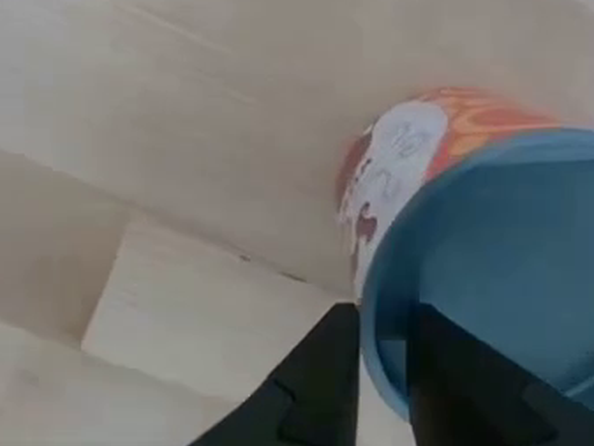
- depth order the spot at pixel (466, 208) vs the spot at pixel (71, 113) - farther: the spot at pixel (71, 113)
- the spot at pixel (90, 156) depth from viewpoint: 149mm
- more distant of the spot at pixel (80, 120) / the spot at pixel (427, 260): the spot at pixel (80, 120)
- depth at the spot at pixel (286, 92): 144mm
